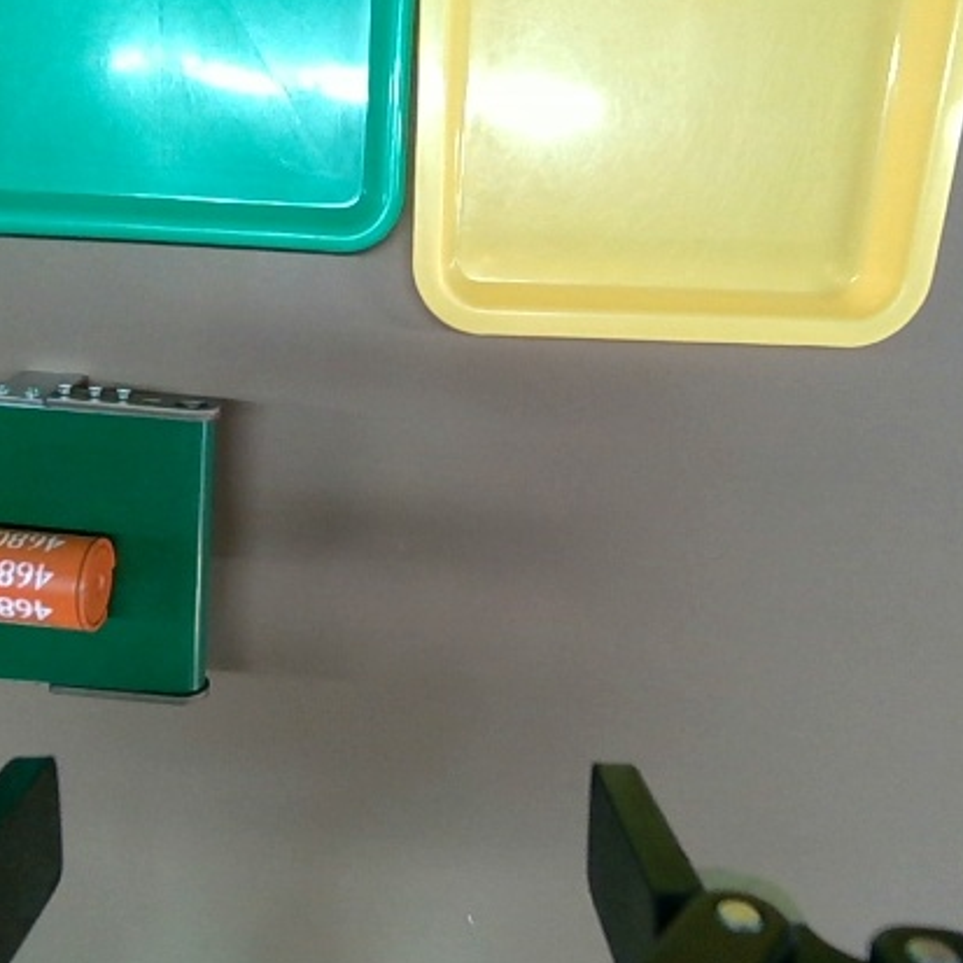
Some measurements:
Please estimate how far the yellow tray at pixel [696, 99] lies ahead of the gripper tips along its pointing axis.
317 mm

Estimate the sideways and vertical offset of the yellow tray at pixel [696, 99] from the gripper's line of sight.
right by 168 mm, up by 207 mm

